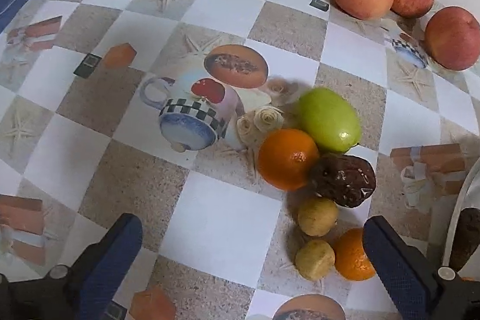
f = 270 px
- Poking the green fruit at pixel (328, 119) so it moves away from the image's vertical centre line: left or right side?
a: left
b: right
- a: left
- If the photo were rotated 90 degrees clockwise, which would be further right: the green fruit at pixel (328, 119) or the dark wrinkled fruit at pixel (343, 182)?
a: the green fruit
b: the dark wrinkled fruit
- a: the green fruit
- A person stands in front of the camera, facing it. Which of their hands, left or right, is nearer to the green fruit at pixel (328, 119)?
a: right
b: left
- b: left
